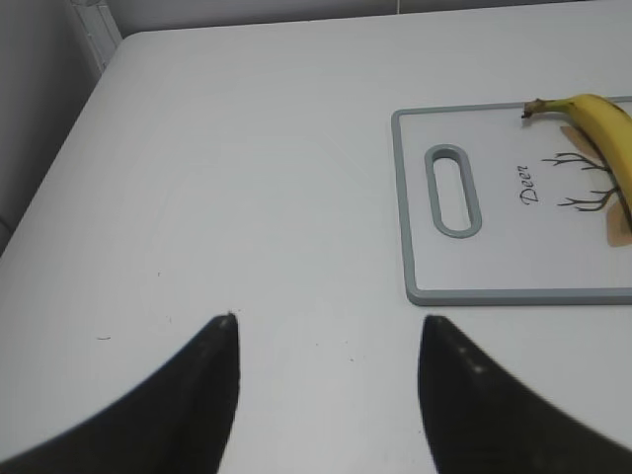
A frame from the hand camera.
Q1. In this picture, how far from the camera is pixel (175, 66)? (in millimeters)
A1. Around 632 millimeters.

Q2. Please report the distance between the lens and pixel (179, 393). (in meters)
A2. Around 0.08 meters.

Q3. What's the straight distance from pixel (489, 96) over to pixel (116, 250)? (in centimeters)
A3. Around 41 centimeters.

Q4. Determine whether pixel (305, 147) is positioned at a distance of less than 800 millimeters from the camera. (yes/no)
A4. Yes.

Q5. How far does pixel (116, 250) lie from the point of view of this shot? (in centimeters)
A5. Around 45 centimeters.

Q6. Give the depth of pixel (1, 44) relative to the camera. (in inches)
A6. Around 21 inches.

